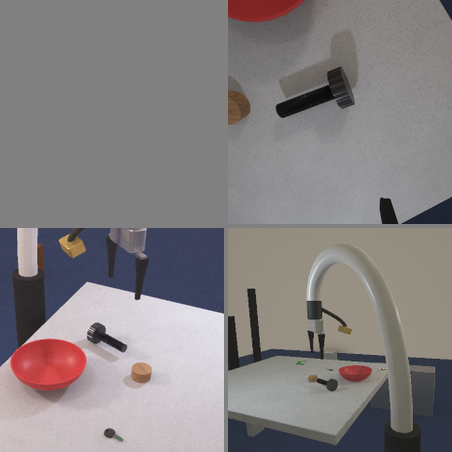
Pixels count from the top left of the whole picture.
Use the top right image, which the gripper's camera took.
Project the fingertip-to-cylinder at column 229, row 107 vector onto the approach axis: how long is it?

~12 centimetres

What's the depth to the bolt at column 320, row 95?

~20 centimetres

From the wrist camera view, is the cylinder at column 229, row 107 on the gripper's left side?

Yes

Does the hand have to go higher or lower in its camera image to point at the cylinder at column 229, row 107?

Up

